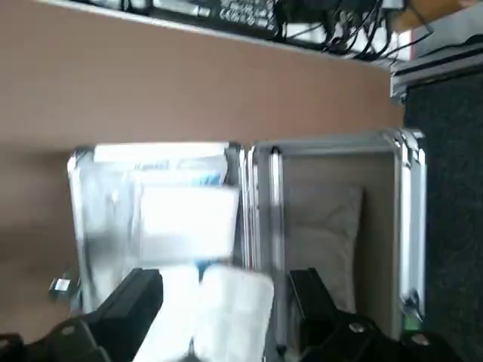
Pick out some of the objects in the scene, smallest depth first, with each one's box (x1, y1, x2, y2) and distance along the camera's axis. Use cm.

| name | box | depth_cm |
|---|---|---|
| open silver case | [68, 129, 426, 360] | 20.8 |
| gray cloth | [285, 182, 362, 312] | 26.7 |
| white plastic packet | [137, 186, 239, 265] | 29.5 |

